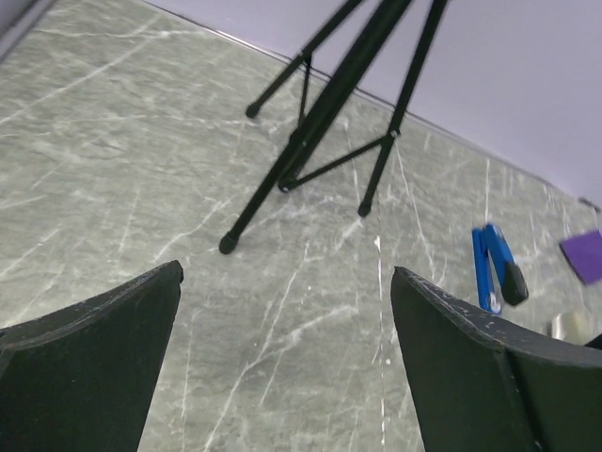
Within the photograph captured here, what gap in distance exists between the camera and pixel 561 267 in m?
0.676

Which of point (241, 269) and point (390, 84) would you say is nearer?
point (241, 269)

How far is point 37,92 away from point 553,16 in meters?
0.708

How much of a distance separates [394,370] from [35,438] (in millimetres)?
419

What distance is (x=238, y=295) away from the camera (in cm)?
40.1

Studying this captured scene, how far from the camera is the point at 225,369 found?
14.18 inches

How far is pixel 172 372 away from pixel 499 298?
19.15 inches

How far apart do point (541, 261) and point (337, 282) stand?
1.436 ft

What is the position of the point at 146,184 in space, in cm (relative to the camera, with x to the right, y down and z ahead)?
(-17.5, -5.0, 41.8)

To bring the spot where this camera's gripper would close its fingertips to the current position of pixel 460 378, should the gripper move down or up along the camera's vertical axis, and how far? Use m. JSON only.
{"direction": "down", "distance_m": 0.017}

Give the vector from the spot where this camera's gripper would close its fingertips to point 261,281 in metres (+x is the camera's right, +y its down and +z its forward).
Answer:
(-0.038, 0.042, 0.270)

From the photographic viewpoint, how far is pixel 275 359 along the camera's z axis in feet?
1.263

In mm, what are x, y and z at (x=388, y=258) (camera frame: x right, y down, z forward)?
(124, 42, 514)

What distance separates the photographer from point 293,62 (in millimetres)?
411

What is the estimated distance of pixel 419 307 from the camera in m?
0.112

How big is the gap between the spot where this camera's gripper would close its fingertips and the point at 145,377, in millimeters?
62

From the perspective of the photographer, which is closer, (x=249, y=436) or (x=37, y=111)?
(x=249, y=436)

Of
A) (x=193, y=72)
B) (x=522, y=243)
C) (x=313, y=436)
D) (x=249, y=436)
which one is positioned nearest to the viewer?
(x=249, y=436)

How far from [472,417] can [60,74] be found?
53.7cm

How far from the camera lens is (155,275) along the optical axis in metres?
0.125

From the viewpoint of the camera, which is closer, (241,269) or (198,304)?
(198,304)

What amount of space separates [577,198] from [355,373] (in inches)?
29.39

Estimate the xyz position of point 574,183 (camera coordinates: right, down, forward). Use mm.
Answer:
(615, -101, 816)

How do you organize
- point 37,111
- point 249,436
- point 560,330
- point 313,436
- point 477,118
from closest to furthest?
point 249,436 < point 313,436 < point 37,111 < point 560,330 < point 477,118

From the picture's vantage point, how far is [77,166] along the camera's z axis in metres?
0.396

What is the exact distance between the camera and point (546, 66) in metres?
0.605

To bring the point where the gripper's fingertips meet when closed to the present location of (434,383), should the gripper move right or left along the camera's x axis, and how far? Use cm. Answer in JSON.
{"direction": "right", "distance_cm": 4.3}
